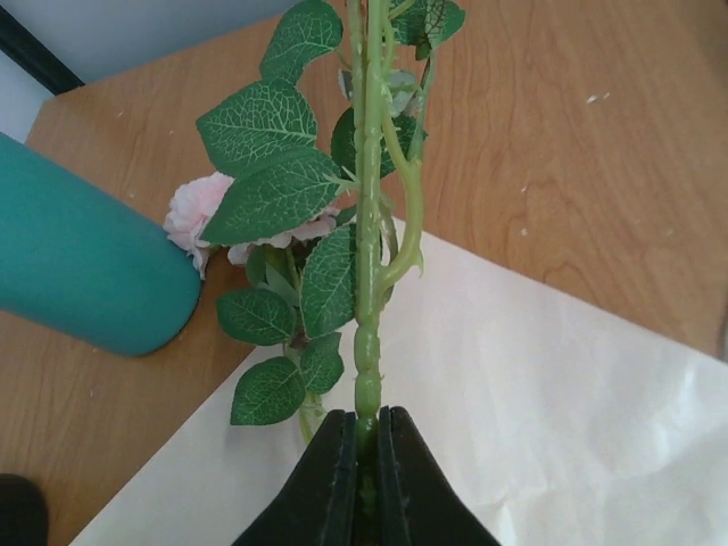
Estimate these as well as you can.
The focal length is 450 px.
**Question:** Depth of the spot at pixel (x=555, y=424) from the viewer?
A. 6.4 cm B. 11.8 cm C. 22.0 cm D. 41.0 cm
**Answer:** C.

**Question:** Depth of the spot at pixel (x=65, y=248) from the viewer?
A. 45.0 cm B. 84.1 cm C. 24.1 cm
**Answer:** C.

**Question:** Depth of the spot at pixel (x=486, y=245) from the viewer?
A. 14.1 cm B. 19.8 cm C. 27.8 cm
**Answer:** C.

**Question:** Depth of the spot at pixel (x=482, y=133) from the viewer?
A. 17.5 cm B. 57.0 cm C. 31.6 cm D. 103.0 cm
**Answer:** C.

**Question:** Depth of the spot at pixel (x=222, y=381) from the viewer?
A. 18.4 cm B. 29.9 cm C. 48.7 cm D. 79.1 cm
**Answer:** B.

